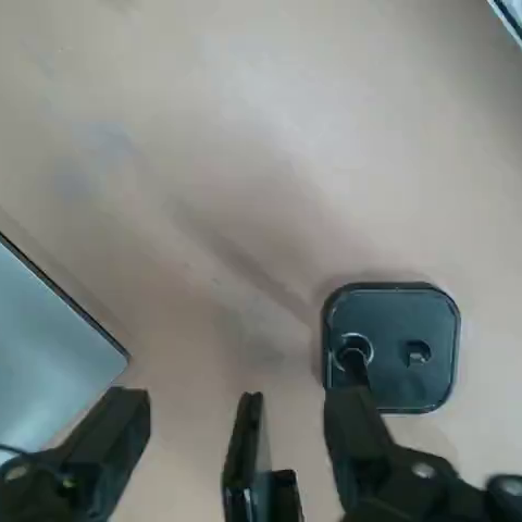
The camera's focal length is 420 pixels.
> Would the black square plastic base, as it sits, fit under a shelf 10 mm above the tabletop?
no
